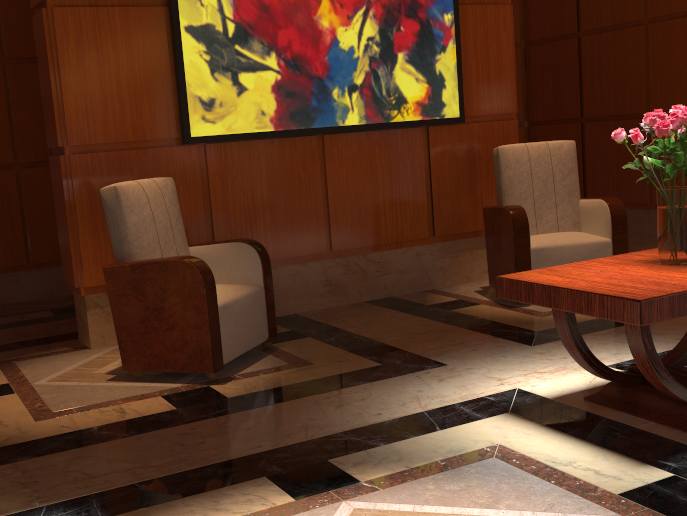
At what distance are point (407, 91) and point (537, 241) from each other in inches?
51.4

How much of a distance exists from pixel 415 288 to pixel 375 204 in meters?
0.68

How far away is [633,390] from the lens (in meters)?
3.49

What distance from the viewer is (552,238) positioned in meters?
5.51

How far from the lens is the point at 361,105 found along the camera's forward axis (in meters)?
5.68

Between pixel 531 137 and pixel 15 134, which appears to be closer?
pixel 15 134

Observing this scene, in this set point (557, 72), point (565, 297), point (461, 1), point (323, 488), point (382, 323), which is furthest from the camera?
point (557, 72)

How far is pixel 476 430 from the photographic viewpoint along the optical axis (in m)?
3.28

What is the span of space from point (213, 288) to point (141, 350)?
49cm

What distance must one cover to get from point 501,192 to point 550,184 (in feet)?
1.05

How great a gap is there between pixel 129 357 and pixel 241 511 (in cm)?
181

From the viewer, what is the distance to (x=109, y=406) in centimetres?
393

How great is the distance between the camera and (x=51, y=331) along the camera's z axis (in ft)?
18.7

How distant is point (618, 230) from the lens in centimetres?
547

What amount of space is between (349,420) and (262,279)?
1409 mm

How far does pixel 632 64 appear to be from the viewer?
788cm

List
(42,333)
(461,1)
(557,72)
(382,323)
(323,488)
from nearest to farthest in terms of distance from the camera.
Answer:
(323,488) → (382,323) → (42,333) → (461,1) → (557,72)

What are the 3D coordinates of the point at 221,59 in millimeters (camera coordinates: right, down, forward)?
(-719, -1169, 5205)

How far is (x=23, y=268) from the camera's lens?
695cm

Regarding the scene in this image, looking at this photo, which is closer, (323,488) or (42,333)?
(323,488)

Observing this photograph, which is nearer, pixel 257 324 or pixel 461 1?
pixel 257 324

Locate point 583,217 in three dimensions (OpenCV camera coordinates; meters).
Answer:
(1.56, -0.26, 5.81)

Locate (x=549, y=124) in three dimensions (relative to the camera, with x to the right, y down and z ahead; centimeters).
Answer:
(207, -134, 894)
